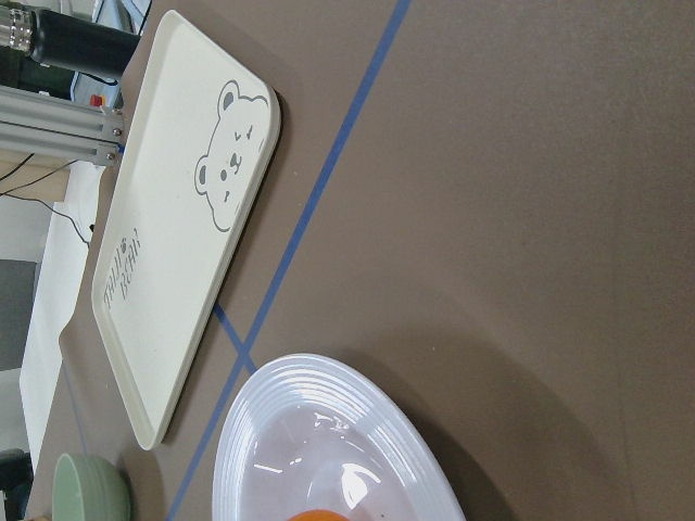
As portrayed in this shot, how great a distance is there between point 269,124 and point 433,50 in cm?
13.4

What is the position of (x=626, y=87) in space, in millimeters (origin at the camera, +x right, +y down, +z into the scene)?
(107, -66, 192)

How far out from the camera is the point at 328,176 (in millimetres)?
322

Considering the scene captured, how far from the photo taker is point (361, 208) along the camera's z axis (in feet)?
0.98

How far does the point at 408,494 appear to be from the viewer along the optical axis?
0.22 m

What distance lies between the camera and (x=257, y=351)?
1.231 ft

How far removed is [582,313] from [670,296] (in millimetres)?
32

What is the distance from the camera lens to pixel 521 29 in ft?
0.74

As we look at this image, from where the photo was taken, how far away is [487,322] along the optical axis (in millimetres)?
233

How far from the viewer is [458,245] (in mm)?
246

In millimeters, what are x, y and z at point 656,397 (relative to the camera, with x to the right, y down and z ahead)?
(111, 50, 180)

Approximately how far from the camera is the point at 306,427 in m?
0.29

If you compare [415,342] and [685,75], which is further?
[415,342]

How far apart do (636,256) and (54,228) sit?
4.634 feet

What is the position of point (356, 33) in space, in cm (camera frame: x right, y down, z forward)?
(0.6, -13.9, 30.8)

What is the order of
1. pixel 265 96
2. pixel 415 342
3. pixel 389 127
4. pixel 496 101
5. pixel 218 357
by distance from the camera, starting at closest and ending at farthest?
pixel 496 101 → pixel 415 342 → pixel 389 127 → pixel 265 96 → pixel 218 357

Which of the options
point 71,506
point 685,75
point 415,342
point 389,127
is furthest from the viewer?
point 71,506

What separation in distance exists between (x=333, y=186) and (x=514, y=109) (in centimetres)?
12.6

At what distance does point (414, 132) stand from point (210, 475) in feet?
1.08

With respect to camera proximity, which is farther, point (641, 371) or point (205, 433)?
point (205, 433)

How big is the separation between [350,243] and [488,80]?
11.9 cm

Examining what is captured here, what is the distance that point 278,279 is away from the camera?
1.176 feet
